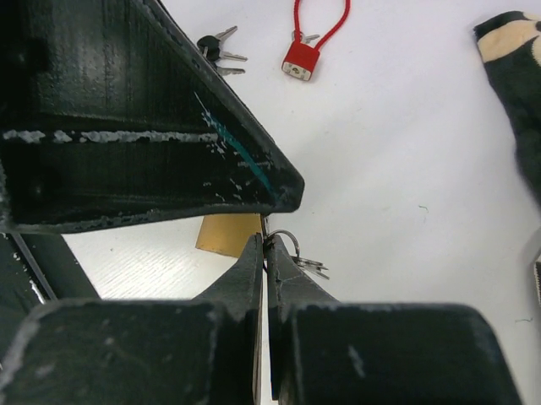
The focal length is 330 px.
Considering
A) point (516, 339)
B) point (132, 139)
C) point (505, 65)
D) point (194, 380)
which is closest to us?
point (194, 380)

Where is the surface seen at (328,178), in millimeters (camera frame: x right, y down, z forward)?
(59, -26, 337)

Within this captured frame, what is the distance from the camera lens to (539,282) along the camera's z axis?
284 mm

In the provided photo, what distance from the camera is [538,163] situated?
31.0cm

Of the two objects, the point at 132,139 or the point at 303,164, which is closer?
the point at 132,139

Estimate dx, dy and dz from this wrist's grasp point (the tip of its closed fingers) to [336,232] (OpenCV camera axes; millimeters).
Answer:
(66, 12, 175)

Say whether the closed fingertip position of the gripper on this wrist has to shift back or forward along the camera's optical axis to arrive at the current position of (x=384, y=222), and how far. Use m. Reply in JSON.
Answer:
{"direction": "forward", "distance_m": 0.177}

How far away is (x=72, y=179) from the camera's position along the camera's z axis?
8.4cm

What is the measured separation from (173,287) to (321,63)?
28.5 centimetres

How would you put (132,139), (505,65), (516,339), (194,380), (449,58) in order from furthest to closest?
1. (449,58)
2. (505,65)
3. (516,339)
4. (132,139)
5. (194,380)

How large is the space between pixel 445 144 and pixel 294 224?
180mm

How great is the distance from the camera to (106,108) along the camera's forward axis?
8.0 cm

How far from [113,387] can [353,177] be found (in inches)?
12.82

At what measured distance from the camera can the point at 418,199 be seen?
1.084ft

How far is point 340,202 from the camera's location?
0.33 m

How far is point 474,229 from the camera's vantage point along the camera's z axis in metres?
0.32

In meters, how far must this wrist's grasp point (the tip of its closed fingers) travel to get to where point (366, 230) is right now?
0.20

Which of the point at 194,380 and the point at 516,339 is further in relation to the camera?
the point at 516,339

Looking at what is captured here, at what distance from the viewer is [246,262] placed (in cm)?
10.7

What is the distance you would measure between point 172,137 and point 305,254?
0.25 meters

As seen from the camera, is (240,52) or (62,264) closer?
(62,264)

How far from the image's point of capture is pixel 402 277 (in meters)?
0.31

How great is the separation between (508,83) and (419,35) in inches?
4.24

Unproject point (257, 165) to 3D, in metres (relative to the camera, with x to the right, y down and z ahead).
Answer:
(-0.004, -0.011, 0.098)

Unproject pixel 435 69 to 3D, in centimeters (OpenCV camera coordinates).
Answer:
(18.3, -14.9, 36.3)

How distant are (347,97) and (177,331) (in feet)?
1.18

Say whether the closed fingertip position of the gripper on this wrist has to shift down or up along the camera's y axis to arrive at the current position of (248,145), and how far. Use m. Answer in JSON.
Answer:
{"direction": "up", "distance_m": 0.033}
